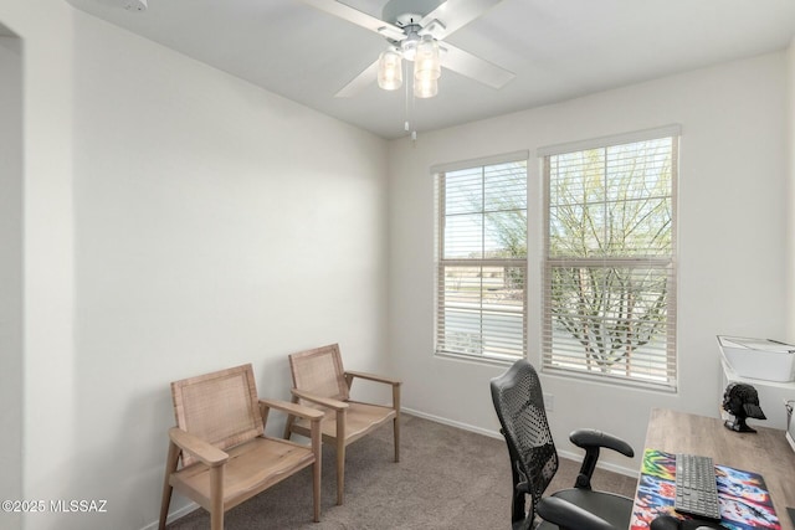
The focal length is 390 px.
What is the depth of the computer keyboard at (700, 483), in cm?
131.2
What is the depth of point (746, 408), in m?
1.771
